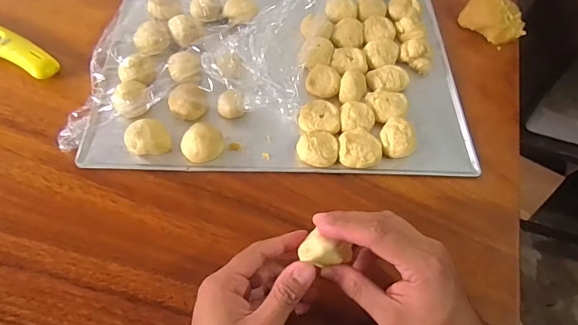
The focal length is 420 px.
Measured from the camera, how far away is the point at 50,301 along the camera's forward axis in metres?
0.380

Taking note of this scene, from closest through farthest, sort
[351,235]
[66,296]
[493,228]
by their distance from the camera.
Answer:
[351,235] < [66,296] < [493,228]

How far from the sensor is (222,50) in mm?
505

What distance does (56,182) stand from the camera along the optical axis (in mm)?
444

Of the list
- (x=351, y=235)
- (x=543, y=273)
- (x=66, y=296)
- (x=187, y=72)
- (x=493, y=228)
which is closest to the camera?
(x=351, y=235)

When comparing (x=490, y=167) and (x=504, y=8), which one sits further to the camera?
(x=504, y=8)

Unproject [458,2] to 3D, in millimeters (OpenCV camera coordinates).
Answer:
(270, -255, 662)

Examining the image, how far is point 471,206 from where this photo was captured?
46.3cm

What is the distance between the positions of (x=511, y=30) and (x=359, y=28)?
22.0 centimetres

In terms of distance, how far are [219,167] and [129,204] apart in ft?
0.332

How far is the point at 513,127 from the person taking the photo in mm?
526

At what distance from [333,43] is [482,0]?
0.234 m

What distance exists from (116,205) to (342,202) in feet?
0.782

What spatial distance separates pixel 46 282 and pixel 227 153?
0.709 ft

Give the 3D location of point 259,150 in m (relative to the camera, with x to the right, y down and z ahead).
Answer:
(-0.034, -0.014, 0.481)

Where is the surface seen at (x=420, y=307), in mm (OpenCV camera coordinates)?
(97, 108, 308)

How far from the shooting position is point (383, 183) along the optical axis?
471 mm

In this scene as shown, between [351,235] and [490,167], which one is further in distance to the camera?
[490,167]

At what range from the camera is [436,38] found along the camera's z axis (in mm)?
609

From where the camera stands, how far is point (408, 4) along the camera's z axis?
2.010 feet

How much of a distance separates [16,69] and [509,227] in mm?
612

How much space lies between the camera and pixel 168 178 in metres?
0.453
